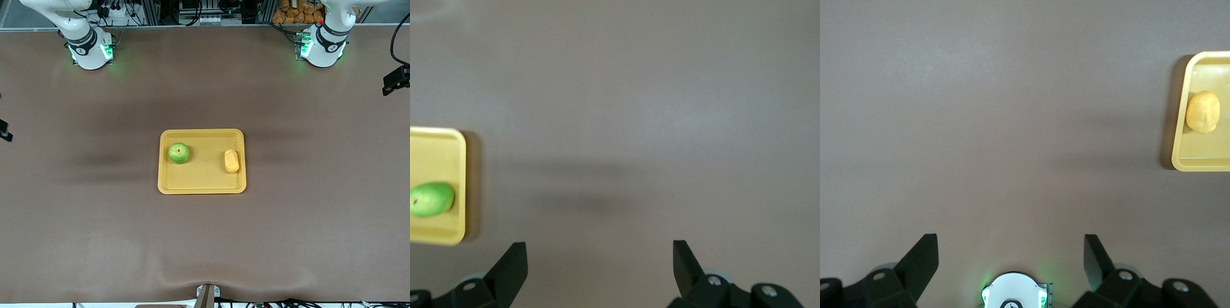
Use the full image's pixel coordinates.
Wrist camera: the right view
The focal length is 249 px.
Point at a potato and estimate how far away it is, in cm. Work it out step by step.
Location: (1203, 111)
Edge pixels: (1199, 132), (1207, 90)
Span in the image = √((1207 − 1199)² + (132 − 90)²) = 43 px
Physical span ≈ 9.0 cm
Distance = focal length × physical span / span in the image = 249 × 9.0 / 43 = 52.1 cm
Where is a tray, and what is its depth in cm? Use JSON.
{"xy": [1179, 154], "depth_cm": 58.1}
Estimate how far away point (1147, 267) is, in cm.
68.0
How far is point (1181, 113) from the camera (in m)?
0.550
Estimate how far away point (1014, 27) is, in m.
0.531
